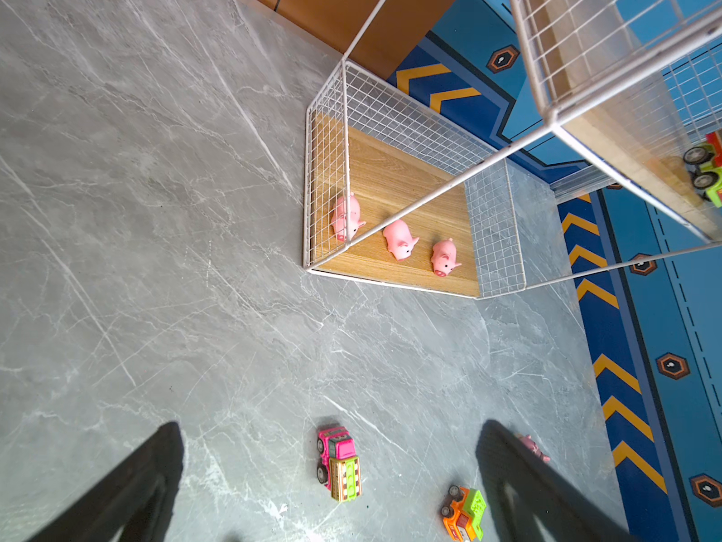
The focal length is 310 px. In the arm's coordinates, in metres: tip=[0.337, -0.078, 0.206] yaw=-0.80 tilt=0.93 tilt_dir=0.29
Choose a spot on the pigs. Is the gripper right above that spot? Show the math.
Pigs: at (399, 238)
Going straight down, the gripper lands at: (204, 401)
Error right in the image ≈ 0.194 m
Error up in the image ≈ 0.163 m
Image right, in the arm's axes = (cos(yaw), sin(yaw)) = (cos(-0.80), sin(-0.80)) = (0.697, -0.717)
Image up, in the arm's axes = (-sin(yaw), cos(yaw)) = (0.717, 0.697)
Move = error right * image right + error up * image up = 0.194 * (0.697, -0.717) + 0.163 * (0.717, 0.697) = (0.252, -0.025) m
Goal = tip + move = (0.337, -0.078) + (0.252, -0.025) = (0.589, -0.103) m
Distance to move = sqrt(0.252^2 + (-0.025)^2) = 0.253 m
Lined up (within 0.02 m)? 0.253 >= 0.02, so no
